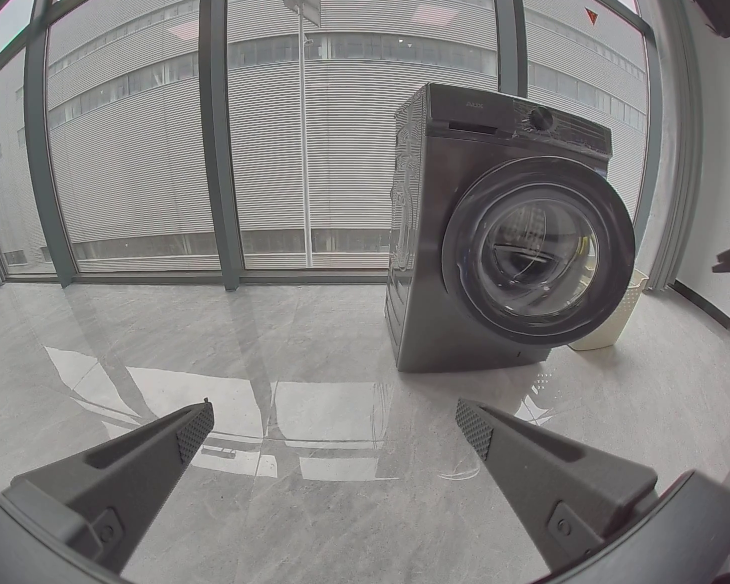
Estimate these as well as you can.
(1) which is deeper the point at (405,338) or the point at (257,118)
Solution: the point at (257,118)
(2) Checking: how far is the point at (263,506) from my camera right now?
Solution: 18 in
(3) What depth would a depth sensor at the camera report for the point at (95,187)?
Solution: 40 in
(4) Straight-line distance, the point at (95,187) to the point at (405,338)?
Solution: 77 in
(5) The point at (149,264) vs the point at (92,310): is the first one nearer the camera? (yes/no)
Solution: no
